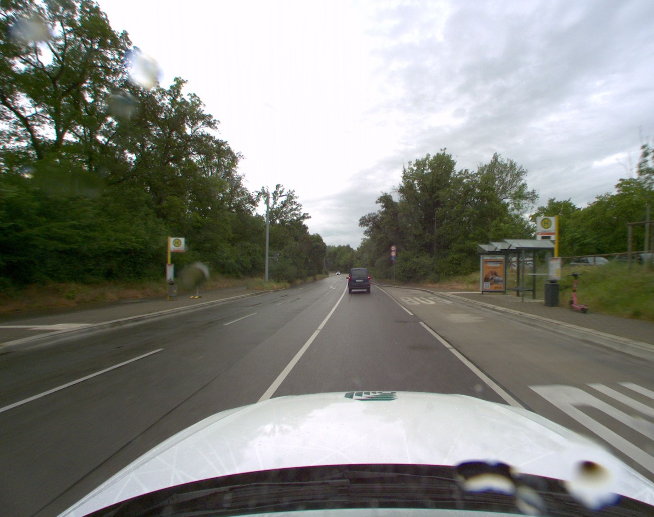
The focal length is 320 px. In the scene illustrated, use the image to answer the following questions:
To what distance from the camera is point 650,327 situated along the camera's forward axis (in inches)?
244

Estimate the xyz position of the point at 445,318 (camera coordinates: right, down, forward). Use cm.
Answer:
(375, 187, 949)

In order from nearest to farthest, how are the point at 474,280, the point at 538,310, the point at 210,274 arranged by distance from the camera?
the point at 538,310, the point at 474,280, the point at 210,274

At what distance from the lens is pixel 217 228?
40764 millimetres

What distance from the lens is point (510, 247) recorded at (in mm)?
13885

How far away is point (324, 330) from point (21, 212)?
16907 millimetres

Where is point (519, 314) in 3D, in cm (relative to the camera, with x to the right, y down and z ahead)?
(603, 170, 911)

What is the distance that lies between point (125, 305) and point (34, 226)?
454cm

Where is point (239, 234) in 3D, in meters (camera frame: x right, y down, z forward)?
(-12.82, -3.57, 50.49)

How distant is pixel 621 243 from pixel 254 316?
144 feet

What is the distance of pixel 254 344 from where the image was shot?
7.02 m

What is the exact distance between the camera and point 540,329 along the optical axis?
23.9 feet

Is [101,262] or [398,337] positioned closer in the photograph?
[398,337]

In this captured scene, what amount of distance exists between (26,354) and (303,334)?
5.50 metres

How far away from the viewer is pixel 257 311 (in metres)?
13.0

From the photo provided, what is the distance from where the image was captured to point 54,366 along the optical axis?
5968mm

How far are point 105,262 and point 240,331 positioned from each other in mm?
15959

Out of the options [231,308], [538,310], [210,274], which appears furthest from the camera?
[210,274]

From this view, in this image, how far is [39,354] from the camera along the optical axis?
6915 mm

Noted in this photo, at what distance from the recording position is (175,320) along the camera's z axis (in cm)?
1140

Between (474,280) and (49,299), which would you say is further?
(474,280)

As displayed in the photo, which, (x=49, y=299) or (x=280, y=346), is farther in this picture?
(x=49, y=299)

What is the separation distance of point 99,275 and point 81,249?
2.94m
